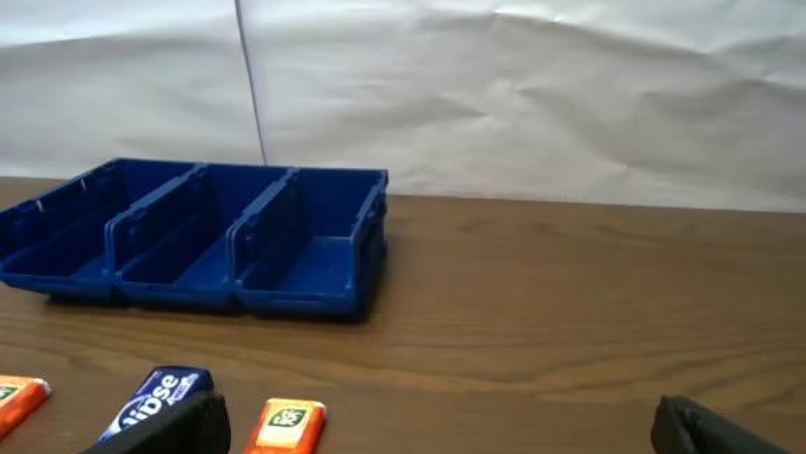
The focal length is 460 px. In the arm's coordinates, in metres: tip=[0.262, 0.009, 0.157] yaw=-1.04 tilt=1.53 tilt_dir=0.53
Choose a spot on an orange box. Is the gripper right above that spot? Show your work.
Orange box: at (280, 442)
Where the gripper would land: below the image
Offset right in the image ~ -0.095 m
Offset up in the image ~ 0.100 m
Image right, in the arm's axes = (cos(yaw), sin(yaw)) = (cos(-1.04), sin(-1.04)) = (0.506, -0.862)
Image up, in the arm's axes = (-sin(yaw), cos(yaw)) = (0.862, 0.506)
Move = offset right * image right + offset up * image up = -0.095 * (0.506, -0.862) + 0.100 * (0.862, 0.506) = (0.038, 0.132) m
Goal = tip + move = (0.262, 0.009) + (0.038, 0.132) = (0.300, 0.141) m
Distance to move = sqrt(0.038**2 + 0.132**2) = 0.137 m
Lined up (within 0.02 m)? 0.137 >= 0.02, so no
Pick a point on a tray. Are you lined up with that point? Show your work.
Tray: at (315, 273)
Where the gripper would land: below the image
Offset right in the image ~ -0.130 m
Offset up in the image ~ 0.302 m
Image right, in the arm's axes = (cos(yaw), sin(yaw)) = (cos(-1.04), sin(-1.04)) = (0.506, -0.862)
Image up, in the arm's axes = (-sin(yaw), cos(yaw)) = (0.862, 0.506)
Move = offset right * image right + offset up * image up = -0.130 * (0.506, -0.862) + 0.302 * (0.862, 0.506) = (0.195, 0.265) m
Goal = tip + move = (0.262, 0.009) + (0.195, 0.265) = (0.457, 0.274) m
Distance to move = sqrt(0.195**2 + 0.265**2) = 0.329 m
Lined up (within 0.02 m)? 0.329 >= 0.02, so no
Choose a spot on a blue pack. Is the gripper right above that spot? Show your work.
Blue pack: at (147, 400)
Where the gripper would land: below the image
Offset right in the image ~ -0.180 m
Offset up in the image ~ 0.118 m
Image right, in the arm's axes = (cos(yaw), sin(yaw)) = (cos(-1.04), sin(-1.04)) = (0.506, -0.862)
Image up, in the arm's axes = (-sin(yaw), cos(yaw)) = (0.862, 0.506)
Move = offset right * image right + offset up * image up = -0.180 * (0.506, -0.862) + 0.118 * (0.862, 0.506) = (0.011, 0.215) m
Goal = tip + move = (0.262, 0.009) + (0.011, 0.215) = (0.273, 0.224) m
Distance to move = sqrt(0.011**2 + 0.215**2) = 0.215 m
Lined up (within 0.02 m)? 0.215 >= 0.02, so no
